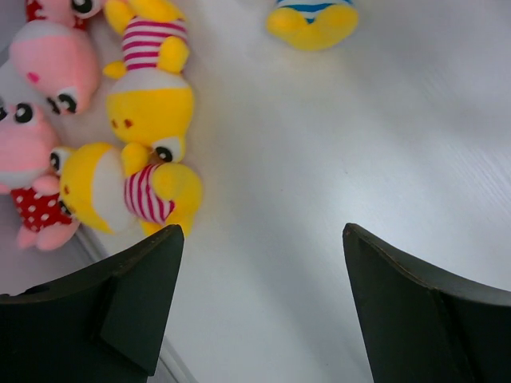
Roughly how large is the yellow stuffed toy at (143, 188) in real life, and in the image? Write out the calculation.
Real size ≈ 16.8 cm
Edges: (60, 187), (201, 190)
Size in pixels = √((201 − 60)² + (190 − 187)²) = 141 px
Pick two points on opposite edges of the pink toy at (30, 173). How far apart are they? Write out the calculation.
Real size ≈ 19.3 cm
Edges: (15, 107), (49, 250)
Size in pixels = √((49 − 15)² + (250 − 107)²) = 147 px
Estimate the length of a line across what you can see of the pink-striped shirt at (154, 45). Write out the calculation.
Real size ≈ 4.9 cm
Edges: (154, 21), (154, 67)
Size in pixels = 67 − 21 = 46 px
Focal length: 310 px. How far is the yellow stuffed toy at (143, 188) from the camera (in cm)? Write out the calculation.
Distance = focal length × real size / size in pixels = 310 × 16.8 / 141 = 36.9 cm
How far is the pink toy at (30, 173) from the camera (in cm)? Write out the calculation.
Distance = focal length × real size / size in pixels = 310 × 19.3 / 147 = 40.7 cm
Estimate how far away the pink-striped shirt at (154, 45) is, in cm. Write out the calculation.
Distance = focal length × real size / size in pixels = 310 × 4.9 / 46 = 33.0 cm
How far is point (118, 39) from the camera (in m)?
0.427
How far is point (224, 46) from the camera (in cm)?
40.6
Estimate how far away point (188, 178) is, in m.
0.382
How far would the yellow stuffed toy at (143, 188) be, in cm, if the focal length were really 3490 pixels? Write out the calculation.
Distance = focal length × real size / size in pixels = 3490 × 16.8 / 141 = 415.8 cm
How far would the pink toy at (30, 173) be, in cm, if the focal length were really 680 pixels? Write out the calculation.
Distance = focal length × real size / size in pixels = 680 × 19.3 / 147 = 89.3 cm
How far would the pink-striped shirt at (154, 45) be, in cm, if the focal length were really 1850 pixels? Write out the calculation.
Distance = focal length × real size / size in pixels = 1850 × 4.9 / 46 = 197.1 cm
